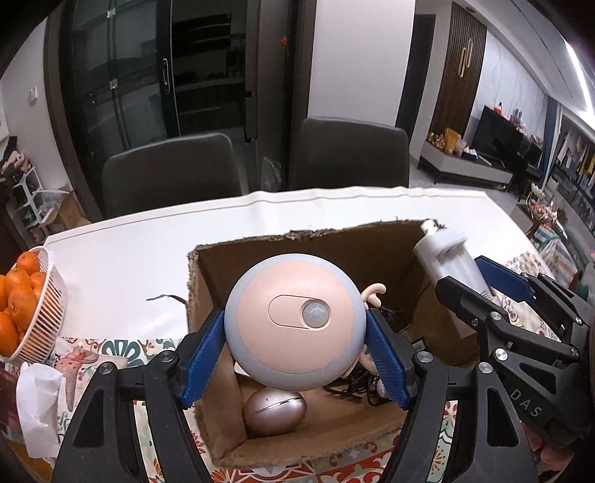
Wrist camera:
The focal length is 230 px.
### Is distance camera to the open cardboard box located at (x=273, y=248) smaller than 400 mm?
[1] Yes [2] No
[1]

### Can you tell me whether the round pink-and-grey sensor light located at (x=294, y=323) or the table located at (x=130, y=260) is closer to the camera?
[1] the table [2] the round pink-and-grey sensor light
[2]

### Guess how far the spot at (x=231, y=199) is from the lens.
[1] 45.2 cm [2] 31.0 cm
[1]

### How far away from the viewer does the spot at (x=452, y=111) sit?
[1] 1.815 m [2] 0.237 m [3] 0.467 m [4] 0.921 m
[1]

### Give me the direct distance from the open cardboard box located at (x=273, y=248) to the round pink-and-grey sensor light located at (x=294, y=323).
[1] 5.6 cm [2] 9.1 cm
[2]

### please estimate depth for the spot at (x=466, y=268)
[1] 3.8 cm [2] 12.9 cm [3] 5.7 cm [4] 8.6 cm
[2]

